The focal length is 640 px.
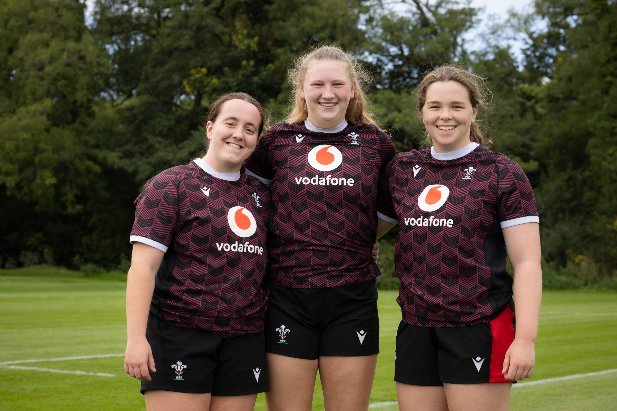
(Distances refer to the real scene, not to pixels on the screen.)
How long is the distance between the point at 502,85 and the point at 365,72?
26.8 metres

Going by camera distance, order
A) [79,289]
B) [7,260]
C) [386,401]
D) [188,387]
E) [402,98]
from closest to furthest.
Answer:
[188,387] → [386,401] → [79,289] → [402,98] → [7,260]

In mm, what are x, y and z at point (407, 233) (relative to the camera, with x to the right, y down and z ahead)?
(468, 134, 3032)

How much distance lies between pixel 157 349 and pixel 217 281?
0.41 meters

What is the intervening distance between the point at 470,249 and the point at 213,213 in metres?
1.20

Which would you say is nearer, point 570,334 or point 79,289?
point 570,334

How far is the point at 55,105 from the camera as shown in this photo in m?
28.7

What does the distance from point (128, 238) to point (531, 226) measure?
3176cm

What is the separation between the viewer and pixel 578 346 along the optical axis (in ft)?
32.0

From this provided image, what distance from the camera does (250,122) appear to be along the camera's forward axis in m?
3.27

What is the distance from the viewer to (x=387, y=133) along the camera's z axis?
3701 millimetres

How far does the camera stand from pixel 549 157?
33.8 meters

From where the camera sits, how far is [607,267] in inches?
1131

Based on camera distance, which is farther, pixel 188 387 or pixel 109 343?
pixel 109 343

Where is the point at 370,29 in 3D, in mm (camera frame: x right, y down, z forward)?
(2669, -7624, 27822)

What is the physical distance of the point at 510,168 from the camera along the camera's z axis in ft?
9.60

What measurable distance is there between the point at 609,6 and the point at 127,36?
23293mm

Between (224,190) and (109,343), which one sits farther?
(109,343)

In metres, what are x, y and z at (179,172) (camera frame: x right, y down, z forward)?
(-0.63, -0.16, 3.11)

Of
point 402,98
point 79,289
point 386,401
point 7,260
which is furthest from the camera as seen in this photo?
point 7,260

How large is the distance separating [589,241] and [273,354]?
97.1ft

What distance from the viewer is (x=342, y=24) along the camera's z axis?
27.0 m

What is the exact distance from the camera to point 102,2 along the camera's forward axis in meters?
31.0
